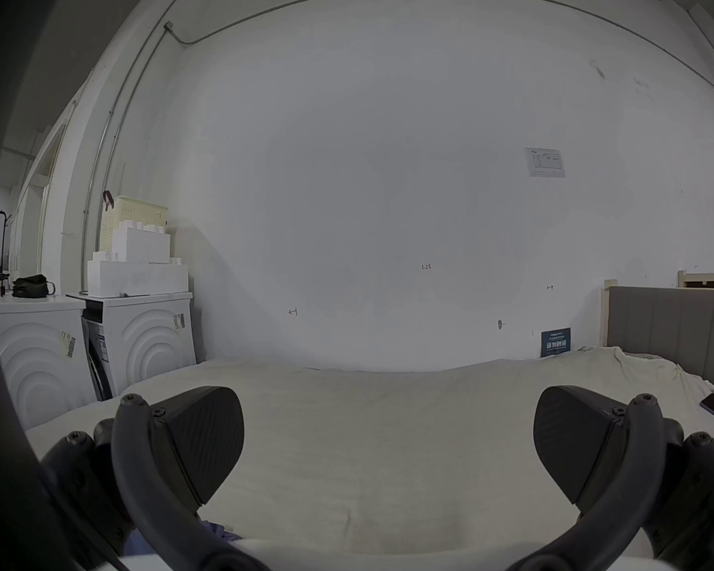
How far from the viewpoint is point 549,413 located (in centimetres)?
6.9

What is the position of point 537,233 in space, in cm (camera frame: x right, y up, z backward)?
(84.2, 23.1, -101.8)

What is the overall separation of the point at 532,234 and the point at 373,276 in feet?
2.562

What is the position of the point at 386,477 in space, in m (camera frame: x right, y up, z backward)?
(0.047, -0.400, -0.452)

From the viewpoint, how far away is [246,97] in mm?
1309

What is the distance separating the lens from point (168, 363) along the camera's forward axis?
1.060 m

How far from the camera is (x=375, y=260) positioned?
118.1 cm

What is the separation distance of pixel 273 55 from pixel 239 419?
2051mm

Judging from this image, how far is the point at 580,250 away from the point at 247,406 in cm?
156.6

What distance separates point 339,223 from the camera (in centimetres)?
121.0

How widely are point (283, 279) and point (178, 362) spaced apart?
2.376ft

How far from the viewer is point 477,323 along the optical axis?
1.094m

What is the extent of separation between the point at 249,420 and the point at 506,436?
2.273 feet

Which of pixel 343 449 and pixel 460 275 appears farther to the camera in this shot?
pixel 460 275

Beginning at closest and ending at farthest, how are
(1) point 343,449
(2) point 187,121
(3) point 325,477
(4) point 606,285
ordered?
(3) point 325,477
(1) point 343,449
(4) point 606,285
(2) point 187,121

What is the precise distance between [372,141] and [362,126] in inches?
4.25

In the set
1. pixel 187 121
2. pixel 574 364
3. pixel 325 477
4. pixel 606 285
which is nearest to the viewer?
pixel 325 477

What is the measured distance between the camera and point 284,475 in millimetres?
460

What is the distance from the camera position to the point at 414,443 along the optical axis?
22.11 inches

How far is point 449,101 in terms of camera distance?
1066mm

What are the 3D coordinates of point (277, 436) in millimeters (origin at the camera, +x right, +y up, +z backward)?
(-217, -399, -608)

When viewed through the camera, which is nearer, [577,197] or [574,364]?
[574,364]

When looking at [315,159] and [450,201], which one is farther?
[315,159]
